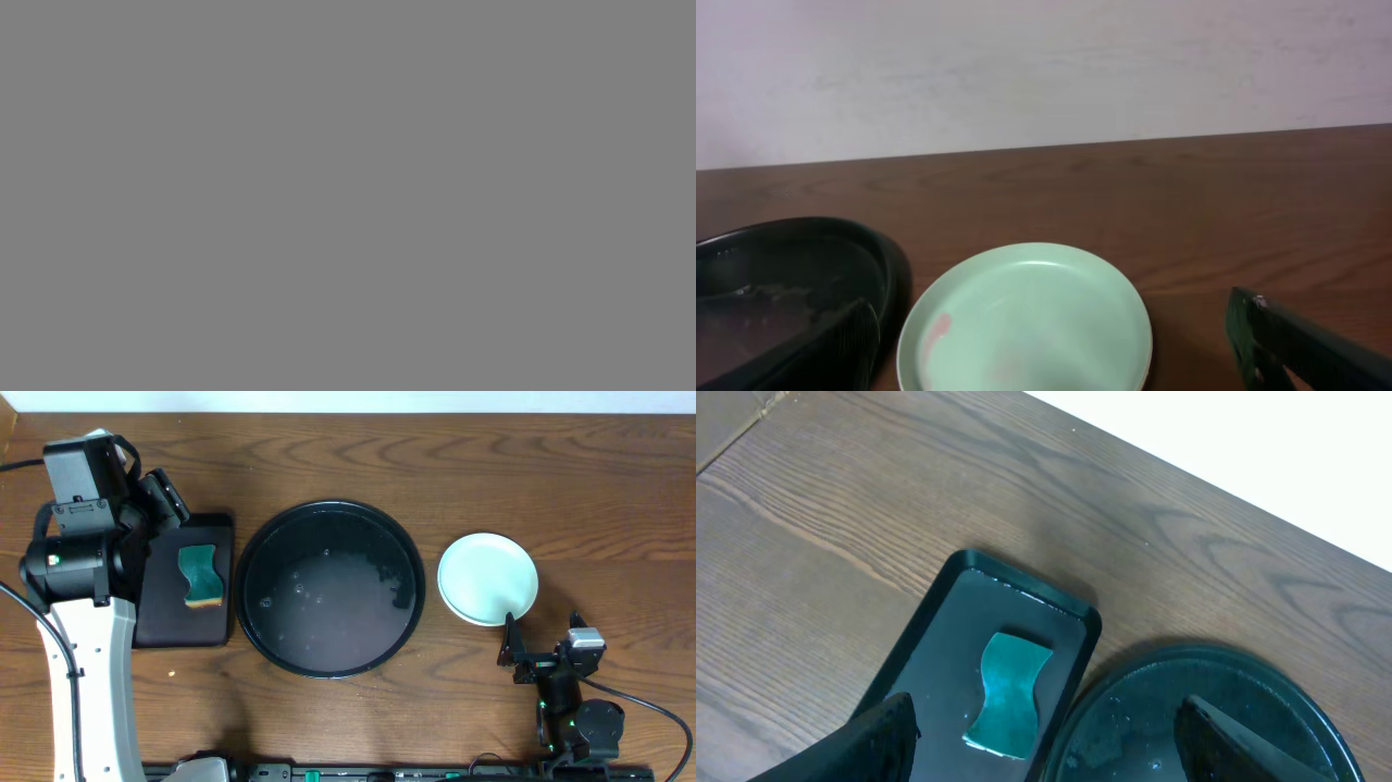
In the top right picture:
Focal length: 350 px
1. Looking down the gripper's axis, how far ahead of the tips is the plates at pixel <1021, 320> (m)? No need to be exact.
Roughly 0.15 m.
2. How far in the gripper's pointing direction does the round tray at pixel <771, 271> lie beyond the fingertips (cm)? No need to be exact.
Roughly 24 cm.
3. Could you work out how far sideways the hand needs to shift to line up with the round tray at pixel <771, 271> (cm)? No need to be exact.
30 cm left.
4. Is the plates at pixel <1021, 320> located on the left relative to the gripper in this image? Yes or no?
Yes.
